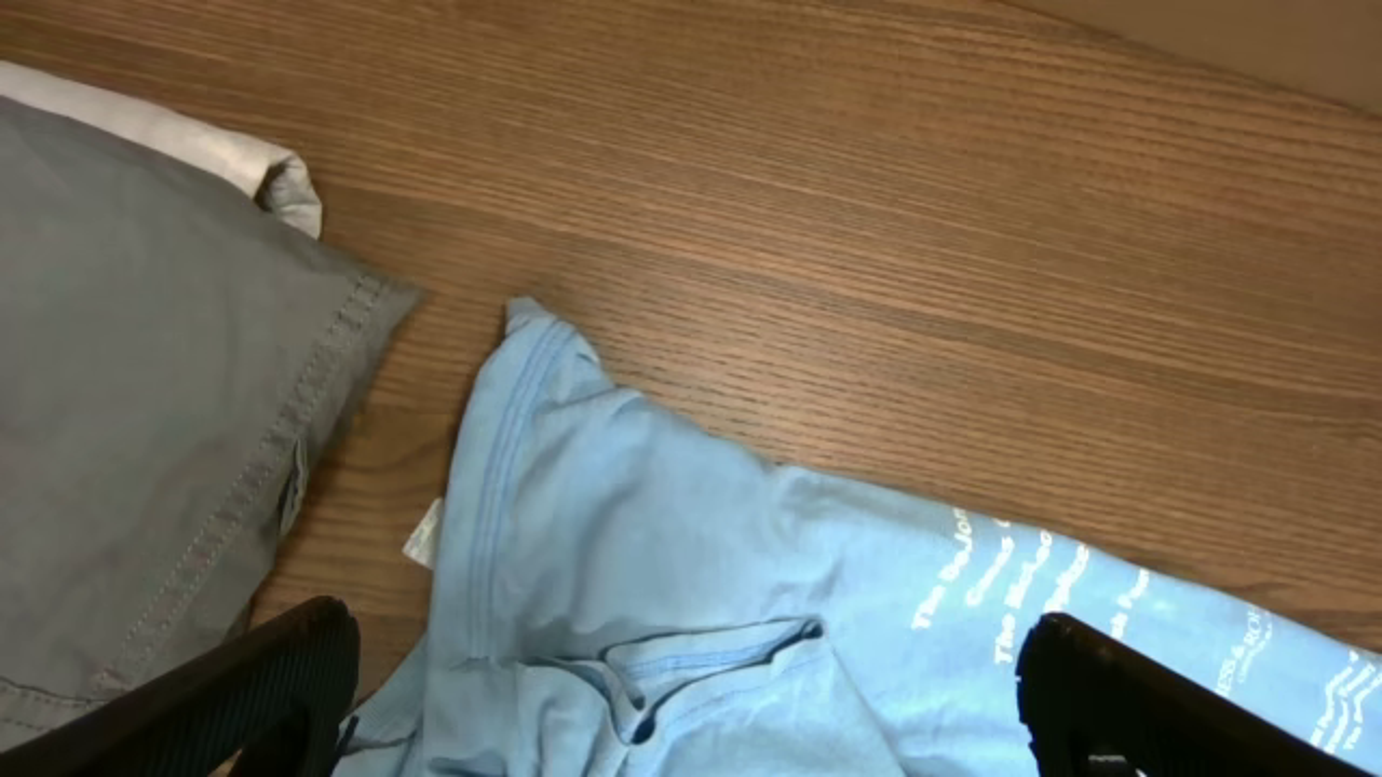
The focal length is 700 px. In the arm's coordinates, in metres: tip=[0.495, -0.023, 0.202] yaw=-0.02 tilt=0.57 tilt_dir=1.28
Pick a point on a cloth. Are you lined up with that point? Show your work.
Cloth: pixel (722, 614)
Where the gripper would land: (608, 516)
Gap right in the picture ≈ 0.047 m
Gap up in the picture ≈ -0.040 m
Picture right, in the arm's axes = (cos(yaw), sin(yaw)) = (cos(-0.02), sin(-0.02)) = (1.000, -0.020)
Picture up, in the arm's axes = (-sin(yaw), cos(yaw)) = (0.020, 1.000)
Move = gap right × picture right + gap up × picture up = 0.047 × (1.000, -0.020) + (-0.040) × (0.020, 1.000) = (0.046, -0.041) m
Target = tip + move = (0.495, -0.023) + (0.046, -0.041) = (0.541, -0.064) m
Length of the move = √(0.046² + (-0.041)²) = 0.062 m
Lined up (within 0.02 m)? 0.062 ≥ 0.02, so no
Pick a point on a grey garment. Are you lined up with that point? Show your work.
Grey garment: pixel (195, 324)
Where the gripper would land: (608, 516)
Gap right in the picture ≈ -0.133 m
Gap up in the picture ≈ 0.064 m
Picture right, in the arm's axes = (cos(yaw), sin(yaw)) = (cos(-0.02), sin(-0.02)) = (1.000, -0.020)
Picture up, in the arm's axes = (-sin(yaw), cos(yaw)) = (0.020, 1.000)
Move = gap right × picture right + gap up × picture up = -0.133 × (1.000, -0.020) + 0.064 × (0.020, 1.000) = (-0.132, 0.067) m
Target = tip + move = (0.495, -0.023) + (-0.132, 0.067) = (0.363, 0.044) m
Length of the move = √((-0.132)² + 0.067²) = 0.148 m
Lined up (within 0.02 m)? 0.148 ≥ 0.02, so no
